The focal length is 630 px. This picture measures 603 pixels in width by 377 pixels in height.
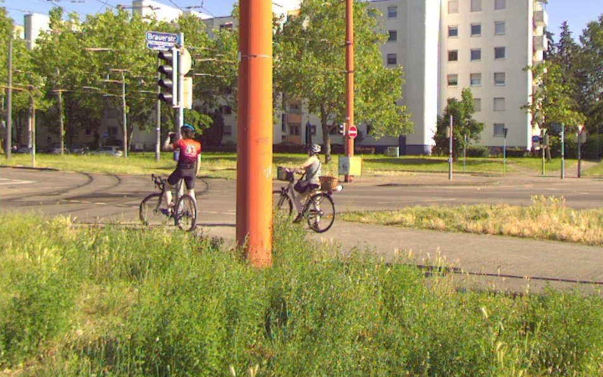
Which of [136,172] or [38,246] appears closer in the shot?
[38,246]

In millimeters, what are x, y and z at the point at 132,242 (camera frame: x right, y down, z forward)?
(-2016, 606, 7482)

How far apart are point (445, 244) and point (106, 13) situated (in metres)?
58.4

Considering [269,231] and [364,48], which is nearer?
[269,231]

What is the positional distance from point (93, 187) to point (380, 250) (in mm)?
17660

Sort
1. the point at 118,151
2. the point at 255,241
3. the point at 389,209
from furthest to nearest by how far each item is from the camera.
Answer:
1. the point at 118,151
2. the point at 389,209
3. the point at 255,241

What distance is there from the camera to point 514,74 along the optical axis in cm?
6959

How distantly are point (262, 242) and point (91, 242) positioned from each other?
2.23 metres

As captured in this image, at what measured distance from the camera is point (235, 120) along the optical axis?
7.60 metres

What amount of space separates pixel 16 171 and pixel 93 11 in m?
31.1

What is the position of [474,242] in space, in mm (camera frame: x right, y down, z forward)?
(2749, 818, 10131)

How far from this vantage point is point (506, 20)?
228 ft

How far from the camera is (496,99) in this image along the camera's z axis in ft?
232

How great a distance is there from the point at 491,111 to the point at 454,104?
13.1m

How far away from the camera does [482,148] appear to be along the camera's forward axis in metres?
66.7

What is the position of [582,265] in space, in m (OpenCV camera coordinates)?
(3.62, 0.94, 8.25)

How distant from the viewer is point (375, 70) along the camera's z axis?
56.6 m

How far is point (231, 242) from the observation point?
7907mm

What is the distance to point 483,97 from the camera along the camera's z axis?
71.2 meters

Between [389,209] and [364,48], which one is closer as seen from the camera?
[389,209]

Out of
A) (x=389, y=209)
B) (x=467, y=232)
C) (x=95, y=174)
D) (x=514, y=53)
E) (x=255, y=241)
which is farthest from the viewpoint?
(x=514, y=53)

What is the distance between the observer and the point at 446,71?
2872 inches

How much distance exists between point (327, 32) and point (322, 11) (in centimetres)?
416
